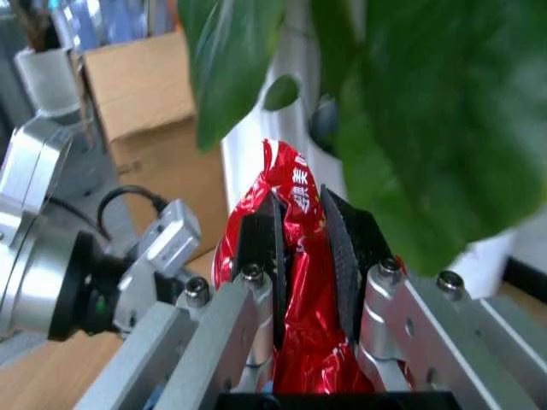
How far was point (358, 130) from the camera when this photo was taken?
0.945 ft

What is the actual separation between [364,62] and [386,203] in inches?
4.26

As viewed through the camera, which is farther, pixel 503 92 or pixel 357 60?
pixel 357 60

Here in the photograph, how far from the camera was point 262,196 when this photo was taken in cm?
13.0

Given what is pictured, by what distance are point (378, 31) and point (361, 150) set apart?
0.284 feet

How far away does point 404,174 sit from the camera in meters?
0.266

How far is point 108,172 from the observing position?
1.620 m

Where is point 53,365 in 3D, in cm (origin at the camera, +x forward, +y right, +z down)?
(74.5, -59.5, 32.6)

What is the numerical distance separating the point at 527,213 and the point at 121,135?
0.762 metres

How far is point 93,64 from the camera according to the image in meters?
0.659

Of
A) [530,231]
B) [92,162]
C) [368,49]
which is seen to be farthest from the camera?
[92,162]

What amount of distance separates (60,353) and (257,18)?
0.910 metres

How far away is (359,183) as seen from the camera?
29.6 centimetres

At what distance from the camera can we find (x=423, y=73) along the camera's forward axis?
22.5 centimetres

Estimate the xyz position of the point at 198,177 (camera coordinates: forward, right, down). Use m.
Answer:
(0.892, -0.231, -0.073)

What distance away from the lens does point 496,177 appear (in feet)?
0.629

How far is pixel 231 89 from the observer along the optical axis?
0.239 metres

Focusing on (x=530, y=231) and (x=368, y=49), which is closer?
(x=368, y=49)

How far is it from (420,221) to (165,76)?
26.79 inches

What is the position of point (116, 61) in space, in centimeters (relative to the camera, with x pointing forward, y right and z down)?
(67.8, -38.2, -27.3)

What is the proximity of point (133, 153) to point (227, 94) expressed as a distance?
0.640 meters

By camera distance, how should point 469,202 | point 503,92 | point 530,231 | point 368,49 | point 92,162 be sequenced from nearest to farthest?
1. point 503,92
2. point 469,202
3. point 368,49
4. point 530,231
5. point 92,162

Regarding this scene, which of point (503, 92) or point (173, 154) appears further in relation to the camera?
point (173, 154)
